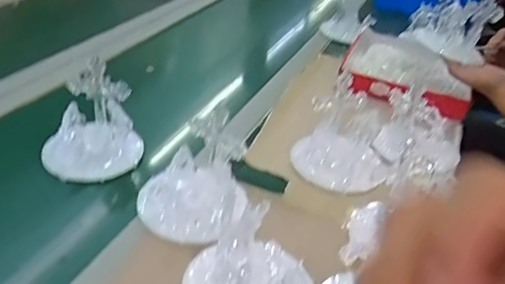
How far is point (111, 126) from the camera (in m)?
0.583
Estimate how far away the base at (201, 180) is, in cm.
55.1
